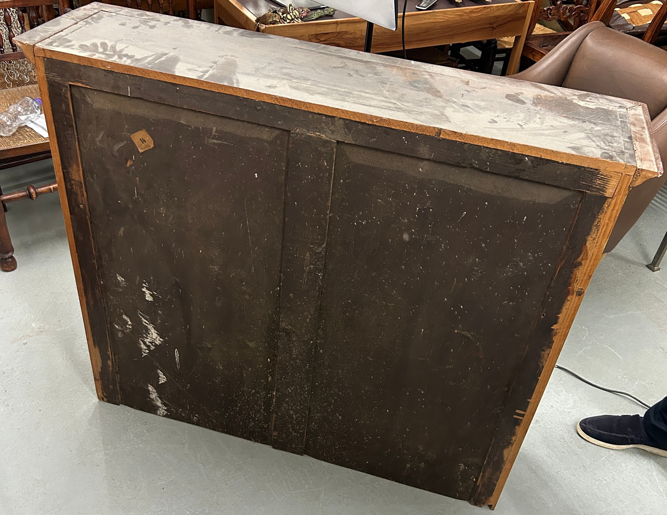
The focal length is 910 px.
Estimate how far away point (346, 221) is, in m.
2.044
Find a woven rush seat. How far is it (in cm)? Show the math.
Pixel: (511, 39)
Opposite edges: (497, 44), (553, 29)
Apparent size = sqrt((553 - 497)^2 + (44 - 29)^2) = 58 px
Actual size: about 26.0 cm
Distance from the camera = focal length * actual size / apparent size = 910 * 26.0 / 58 = 407.9 cm
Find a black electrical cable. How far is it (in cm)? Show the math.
Pixel: (602, 387)
Opposite edges: (555, 367), (650, 406)
Apparent size = sqrt((650 - 555)^2 + (406 - 367)^2) = 103 px
Actual size: about 31.3 cm
Distance from the camera = focal length * actual size / apparent size = 910 * 31.3 / 103 = 276.5 cm
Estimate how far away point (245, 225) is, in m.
2.114
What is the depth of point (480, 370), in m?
2.151
